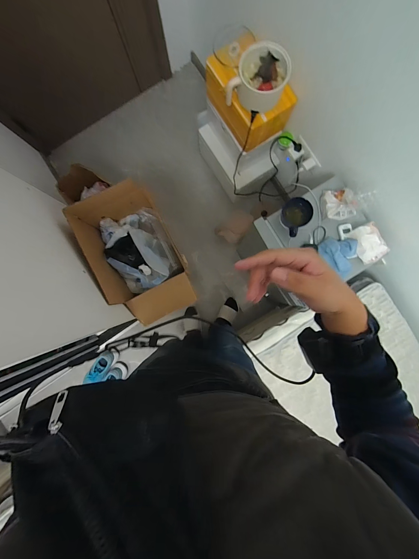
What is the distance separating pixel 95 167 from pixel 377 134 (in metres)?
1.694

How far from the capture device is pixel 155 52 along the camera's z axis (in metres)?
1.478

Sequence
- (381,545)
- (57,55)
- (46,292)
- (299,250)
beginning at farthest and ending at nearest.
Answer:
(57,55), (46,292), (299,250), (381,545)

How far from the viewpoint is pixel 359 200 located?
2.700 ft

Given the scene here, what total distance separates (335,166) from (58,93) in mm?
1588

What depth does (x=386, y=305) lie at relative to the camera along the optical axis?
1.053 meters

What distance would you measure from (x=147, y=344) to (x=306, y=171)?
1.050 metres

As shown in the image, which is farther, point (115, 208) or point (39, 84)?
point (39, 84)

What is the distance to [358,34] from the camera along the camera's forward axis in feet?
2.716

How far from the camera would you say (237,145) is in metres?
1.174

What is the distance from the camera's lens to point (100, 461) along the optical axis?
193 millimetres

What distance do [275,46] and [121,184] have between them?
71.3 cm

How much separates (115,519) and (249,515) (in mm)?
89

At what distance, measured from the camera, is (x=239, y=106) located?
0.976 meters

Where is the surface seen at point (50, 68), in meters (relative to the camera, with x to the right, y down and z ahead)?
(-0.868, -1.149, 1.378)

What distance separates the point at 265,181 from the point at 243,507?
160.0cm

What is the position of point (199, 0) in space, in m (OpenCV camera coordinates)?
(-0.061, -1.621, 1.469)

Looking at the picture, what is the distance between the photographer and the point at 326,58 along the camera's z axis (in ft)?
3.033

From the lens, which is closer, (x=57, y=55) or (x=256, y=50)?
(x=256, y=50)

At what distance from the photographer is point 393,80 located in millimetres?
802

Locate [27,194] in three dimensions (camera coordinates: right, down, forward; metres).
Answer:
(-0.578, -0.270, 0.801)

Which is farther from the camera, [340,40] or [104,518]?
[340,40]

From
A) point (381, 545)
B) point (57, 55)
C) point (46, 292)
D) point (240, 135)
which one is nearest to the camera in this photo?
point (381, 545)
